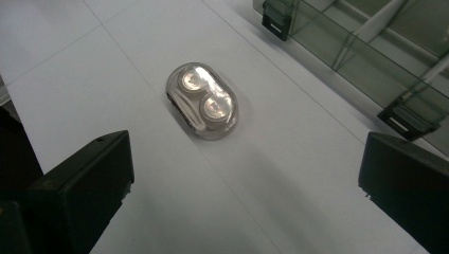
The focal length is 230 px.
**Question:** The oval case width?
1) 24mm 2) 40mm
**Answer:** 2) 40mm

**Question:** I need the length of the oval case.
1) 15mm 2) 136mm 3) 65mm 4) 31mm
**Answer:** 3) 65mm

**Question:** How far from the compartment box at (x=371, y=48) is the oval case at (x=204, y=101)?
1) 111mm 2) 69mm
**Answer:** 1) 111mm

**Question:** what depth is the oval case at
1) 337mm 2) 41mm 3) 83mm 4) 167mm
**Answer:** 4) 167mm

